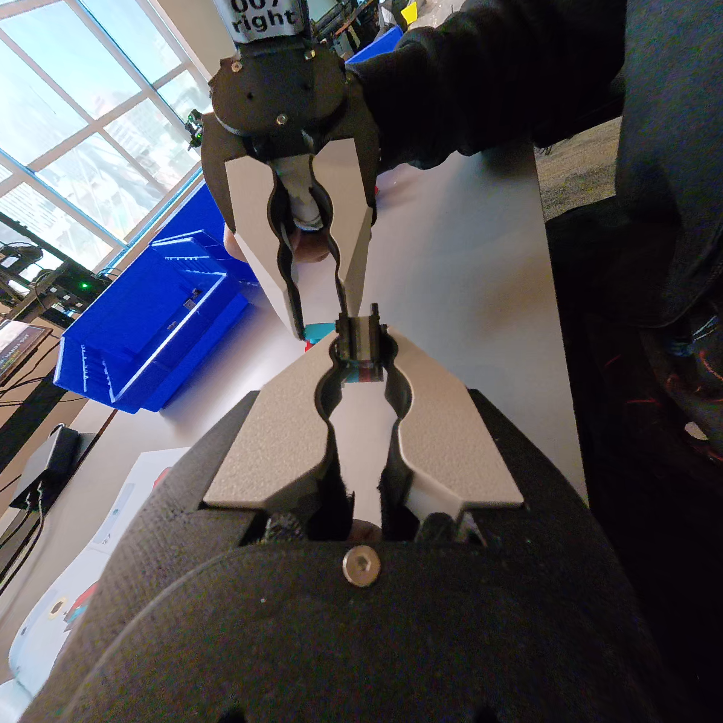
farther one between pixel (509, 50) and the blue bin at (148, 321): the blue bin at (148, 321)
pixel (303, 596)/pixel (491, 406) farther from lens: pixel (491, 406)
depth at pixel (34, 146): 84.9 in
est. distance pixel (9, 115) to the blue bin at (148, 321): 116.9 in
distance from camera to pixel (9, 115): 81.5 in
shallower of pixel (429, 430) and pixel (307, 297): pixel (429, 430)
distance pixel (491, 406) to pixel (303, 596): 2.6 in
